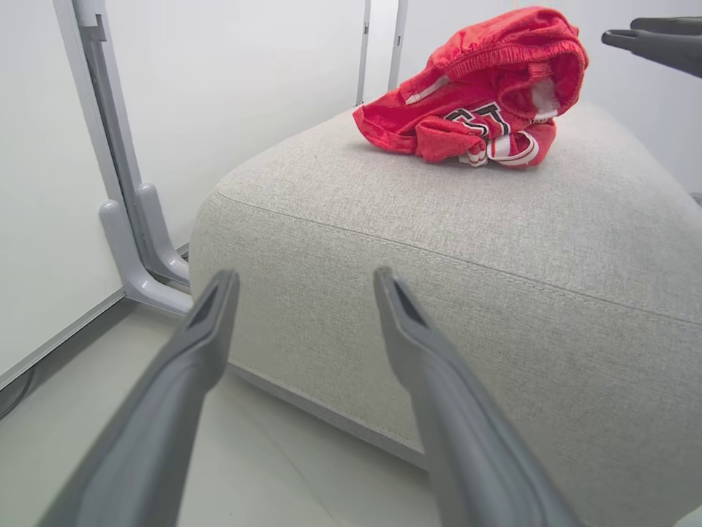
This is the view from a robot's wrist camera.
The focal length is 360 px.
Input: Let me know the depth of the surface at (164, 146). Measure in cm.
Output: 62.0 centimetres
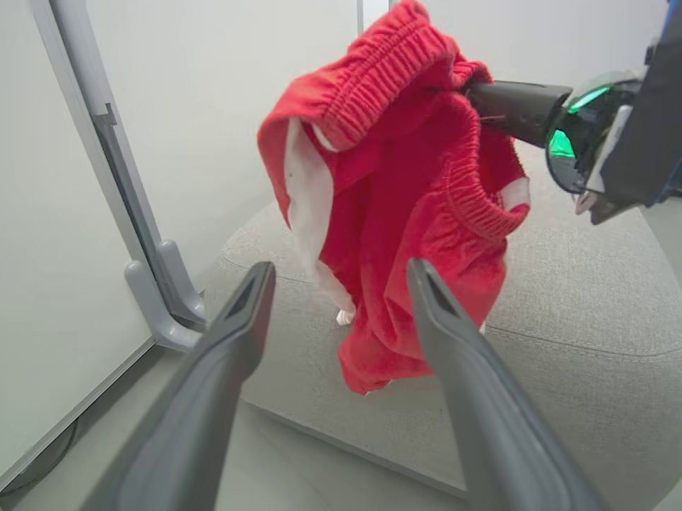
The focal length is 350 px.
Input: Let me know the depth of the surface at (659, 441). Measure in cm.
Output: 26.5 centimetres
